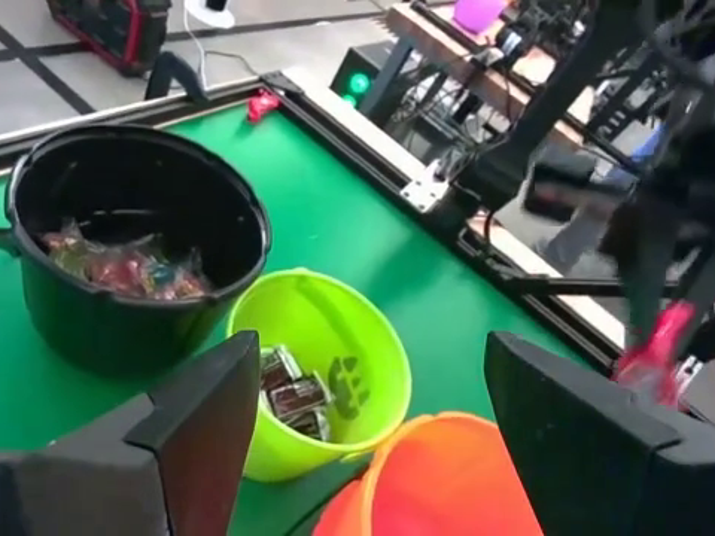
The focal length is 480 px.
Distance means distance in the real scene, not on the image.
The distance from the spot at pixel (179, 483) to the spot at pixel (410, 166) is 32.7 inches.
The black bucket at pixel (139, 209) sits 16.9 inches from the camera.
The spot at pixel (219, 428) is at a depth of 3.0 inches.
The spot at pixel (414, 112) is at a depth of 106.7 inches.
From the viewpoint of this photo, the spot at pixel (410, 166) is 33.8 inches away.
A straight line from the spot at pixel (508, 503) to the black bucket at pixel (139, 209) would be 15.5 inches long.
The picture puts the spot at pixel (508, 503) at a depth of 14.5 inches.
